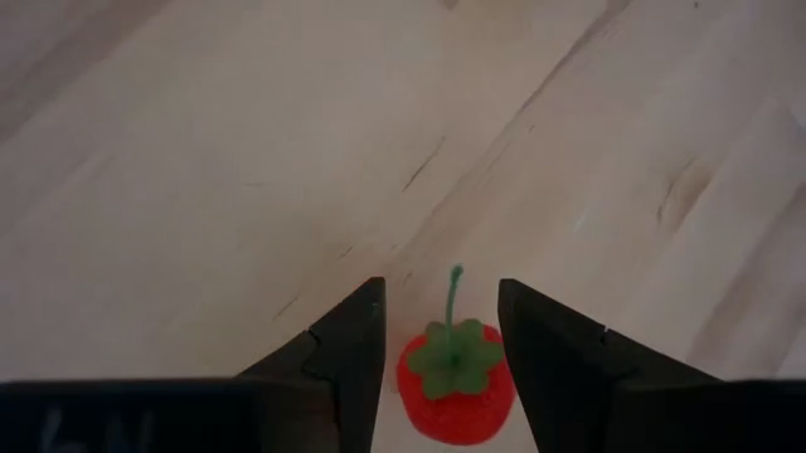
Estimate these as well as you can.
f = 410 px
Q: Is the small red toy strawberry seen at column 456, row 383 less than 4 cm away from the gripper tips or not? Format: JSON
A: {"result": true}
